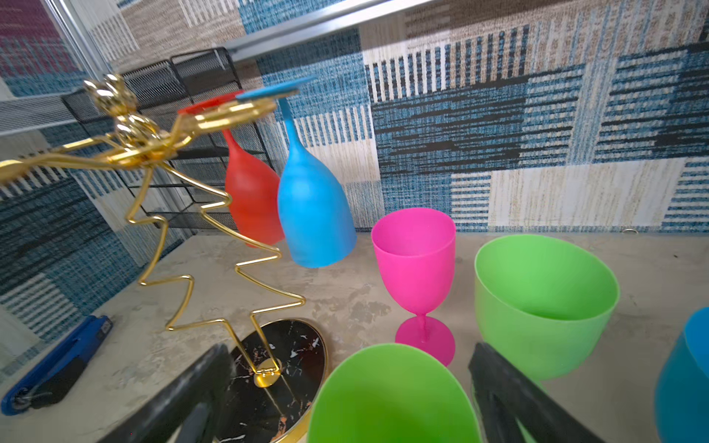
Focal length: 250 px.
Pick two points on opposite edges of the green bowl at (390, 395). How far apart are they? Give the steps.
Real size ~ 7.8 cm
Opposite edges: (319, 393), (465, 393)
Size in the image = 465 - 319 = 146 px
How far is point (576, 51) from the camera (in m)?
0.351
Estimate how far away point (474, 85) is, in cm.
40.8
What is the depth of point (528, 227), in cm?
48.9
